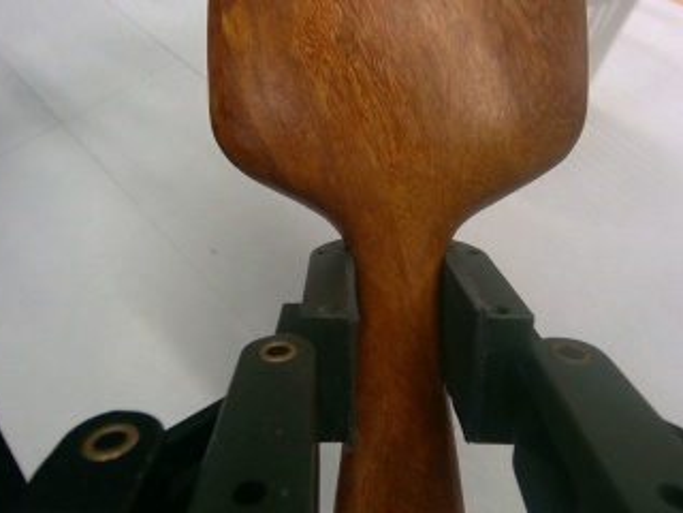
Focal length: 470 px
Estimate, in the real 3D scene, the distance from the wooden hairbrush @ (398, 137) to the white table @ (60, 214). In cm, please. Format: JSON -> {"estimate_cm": 25.6}
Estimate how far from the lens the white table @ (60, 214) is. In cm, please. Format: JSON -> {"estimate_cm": 27.0}
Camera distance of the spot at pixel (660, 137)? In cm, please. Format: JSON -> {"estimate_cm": 27.7}
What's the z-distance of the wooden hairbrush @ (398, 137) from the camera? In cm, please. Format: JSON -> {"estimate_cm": 8.1}
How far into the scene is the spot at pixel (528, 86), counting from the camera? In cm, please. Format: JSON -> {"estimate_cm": 8.2}
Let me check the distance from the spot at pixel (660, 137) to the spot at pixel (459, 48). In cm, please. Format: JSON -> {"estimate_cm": 26.6}
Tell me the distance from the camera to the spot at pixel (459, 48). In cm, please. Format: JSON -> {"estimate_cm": 8.0}
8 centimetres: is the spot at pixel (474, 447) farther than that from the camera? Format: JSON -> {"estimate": true}
